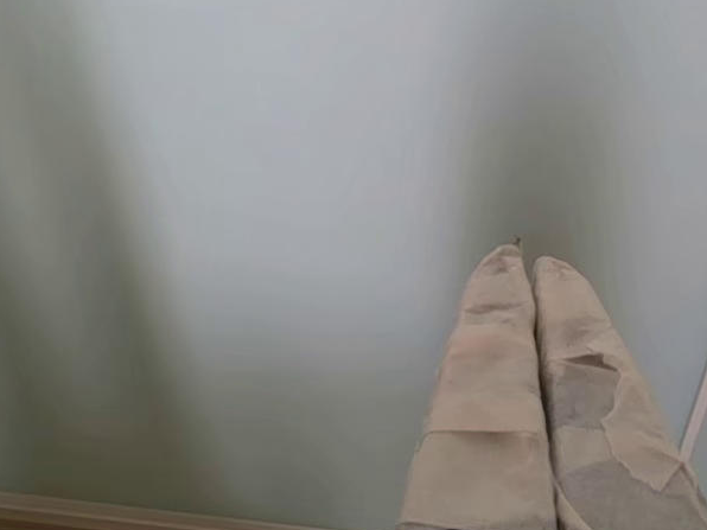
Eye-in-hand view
the door at pixel <262, 164> depth (cm) = 61.1
the bottom rail at pixel <145, 527> depth (cm) = 89.7
the point at <464, 138> depth (cm) = 56.0
the point at <674, 132> depth (cm) = 52.2
the point at <13, 102> depth (cm) = 62.9
the point at <158, 297> depth (cm) = 71.2
nearer item, the point at <78, 140> vs the point at <255, 476> = point at <78, 140>
